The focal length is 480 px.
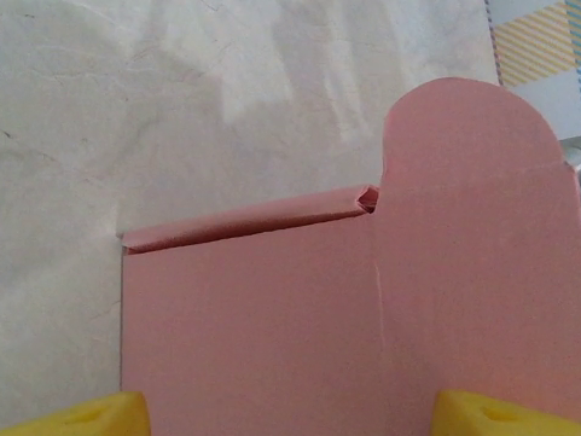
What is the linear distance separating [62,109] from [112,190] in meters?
0.03

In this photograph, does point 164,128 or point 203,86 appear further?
point 203,86

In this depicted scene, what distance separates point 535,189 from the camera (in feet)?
0.30

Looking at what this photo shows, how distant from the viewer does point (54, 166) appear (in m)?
0.16

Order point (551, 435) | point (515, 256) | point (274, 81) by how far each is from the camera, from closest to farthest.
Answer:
point (551, 435) → point (515, 256) → point (274, 81)

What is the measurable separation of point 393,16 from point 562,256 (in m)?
0.34

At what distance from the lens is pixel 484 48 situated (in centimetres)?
57.1

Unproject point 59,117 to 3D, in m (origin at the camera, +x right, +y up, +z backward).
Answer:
(-0.078, 0.034, -0.161)

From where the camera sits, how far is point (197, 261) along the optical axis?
0.15 m

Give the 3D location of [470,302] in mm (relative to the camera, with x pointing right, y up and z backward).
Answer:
(36, -17, -95)

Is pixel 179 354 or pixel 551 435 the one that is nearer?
pixel 551 435

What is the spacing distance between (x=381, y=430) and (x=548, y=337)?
0.134 ft

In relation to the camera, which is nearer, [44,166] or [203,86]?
[44,166]

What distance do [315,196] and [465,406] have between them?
62 millimetres

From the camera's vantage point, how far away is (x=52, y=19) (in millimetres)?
165

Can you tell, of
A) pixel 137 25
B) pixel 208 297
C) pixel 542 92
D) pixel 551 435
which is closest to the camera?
pixel 551 435

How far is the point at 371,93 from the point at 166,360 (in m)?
0.25

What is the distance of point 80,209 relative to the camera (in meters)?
0.16

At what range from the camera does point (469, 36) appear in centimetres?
53.1

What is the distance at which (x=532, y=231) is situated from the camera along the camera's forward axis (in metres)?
0.09

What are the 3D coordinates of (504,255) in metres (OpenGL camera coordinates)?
(0.042, -0.007, -0.093)

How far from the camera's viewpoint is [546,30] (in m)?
0.64

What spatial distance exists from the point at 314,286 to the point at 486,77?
0.52 meters
